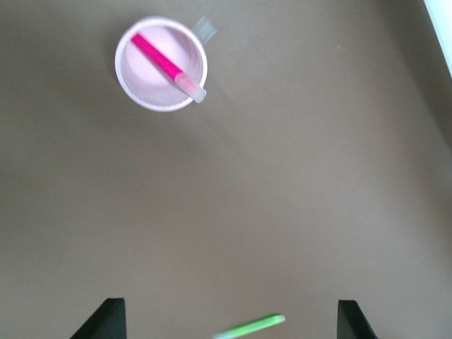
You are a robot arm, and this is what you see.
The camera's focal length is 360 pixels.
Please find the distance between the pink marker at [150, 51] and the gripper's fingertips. 337 millimeters
